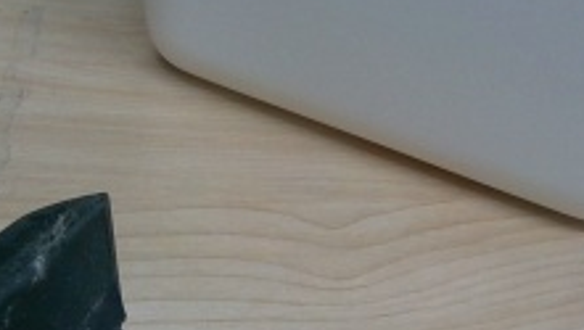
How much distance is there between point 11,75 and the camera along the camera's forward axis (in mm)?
262

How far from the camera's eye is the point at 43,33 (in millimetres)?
294

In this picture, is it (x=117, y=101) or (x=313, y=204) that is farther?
(x=117, y=101)

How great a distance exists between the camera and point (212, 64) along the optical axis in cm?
25.1

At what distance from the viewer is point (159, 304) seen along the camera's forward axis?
176mm

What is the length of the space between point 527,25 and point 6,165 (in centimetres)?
19.1

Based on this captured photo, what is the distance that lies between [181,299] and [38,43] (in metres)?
0.17

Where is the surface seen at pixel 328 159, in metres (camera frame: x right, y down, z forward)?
(0.016, -0.002, 0.247)

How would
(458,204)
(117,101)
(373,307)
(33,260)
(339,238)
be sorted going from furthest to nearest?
(117,101) > (458,204) > (339,238) > (373,307) > (33,260)

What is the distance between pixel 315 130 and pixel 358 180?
37 millimetres

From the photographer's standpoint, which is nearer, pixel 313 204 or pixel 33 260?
pixel 33 260

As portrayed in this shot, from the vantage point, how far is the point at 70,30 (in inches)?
11.83

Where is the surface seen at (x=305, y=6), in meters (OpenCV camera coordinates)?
(0.006, -0.059, 0.219)

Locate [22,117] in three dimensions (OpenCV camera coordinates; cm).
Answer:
(-10.7, -1.9, 24.0)

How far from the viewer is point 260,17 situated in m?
0.23

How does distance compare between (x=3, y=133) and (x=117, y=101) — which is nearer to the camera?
(x=3, y=133)

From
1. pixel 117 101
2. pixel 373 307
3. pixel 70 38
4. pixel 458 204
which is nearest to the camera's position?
pixel 373 307

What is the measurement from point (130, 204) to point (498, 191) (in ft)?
0.51

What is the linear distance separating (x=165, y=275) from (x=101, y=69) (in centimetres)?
12.9

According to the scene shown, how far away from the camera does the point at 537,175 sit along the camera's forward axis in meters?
0.23

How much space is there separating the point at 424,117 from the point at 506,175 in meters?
0.04

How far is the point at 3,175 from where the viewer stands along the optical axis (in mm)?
212

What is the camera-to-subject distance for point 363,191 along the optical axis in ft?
0.77
